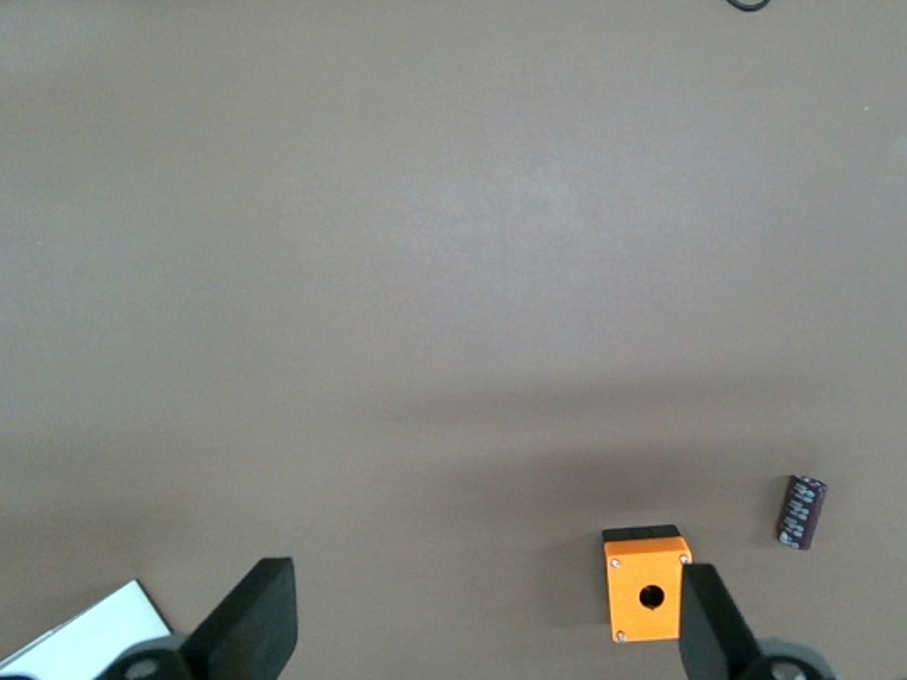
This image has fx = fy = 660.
- How far is the orange box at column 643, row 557 from the end of the gripper fingers? Answer in a sentence.
- The gap from the gripper tips to the orange box is around 42.4 cm.
